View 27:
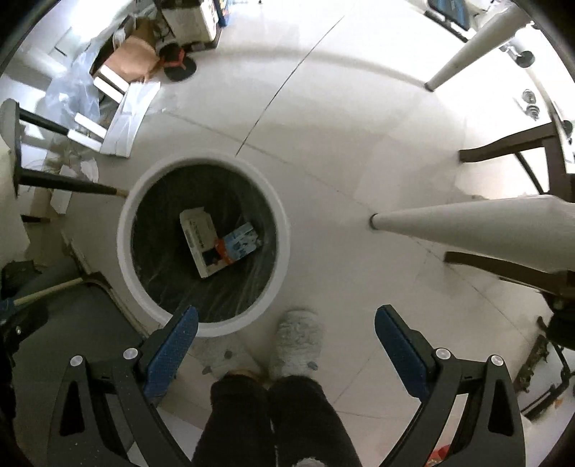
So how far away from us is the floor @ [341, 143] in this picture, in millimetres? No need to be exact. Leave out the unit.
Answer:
439
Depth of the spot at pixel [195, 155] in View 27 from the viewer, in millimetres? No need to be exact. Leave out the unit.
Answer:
270
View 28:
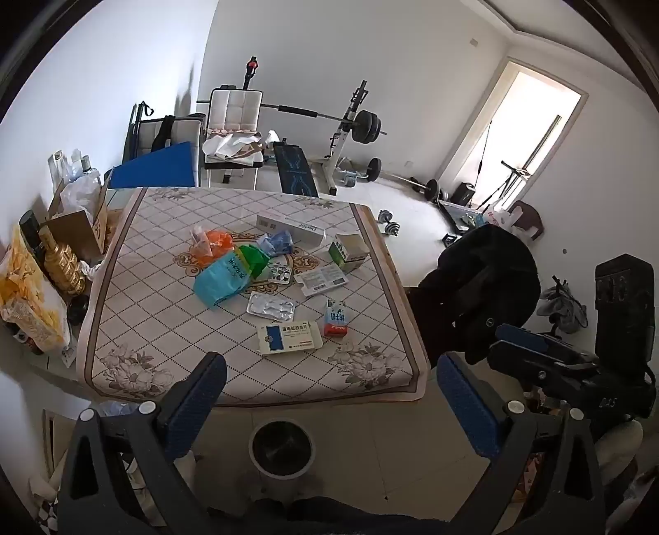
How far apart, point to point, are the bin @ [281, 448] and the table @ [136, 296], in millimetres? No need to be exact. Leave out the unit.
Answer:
867
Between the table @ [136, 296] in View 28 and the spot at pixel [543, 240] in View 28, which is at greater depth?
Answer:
spot at pixel [543, 240] in View 28
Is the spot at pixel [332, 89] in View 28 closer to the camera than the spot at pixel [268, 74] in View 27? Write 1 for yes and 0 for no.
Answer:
0
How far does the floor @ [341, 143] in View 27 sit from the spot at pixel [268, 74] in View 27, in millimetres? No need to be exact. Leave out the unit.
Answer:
248
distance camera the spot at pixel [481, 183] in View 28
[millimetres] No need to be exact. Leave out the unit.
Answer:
2921
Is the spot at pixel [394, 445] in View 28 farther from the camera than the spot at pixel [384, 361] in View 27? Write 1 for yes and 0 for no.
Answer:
1
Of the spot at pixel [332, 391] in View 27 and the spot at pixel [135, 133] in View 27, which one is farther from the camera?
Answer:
spot at pixel [332, 391] in View 27
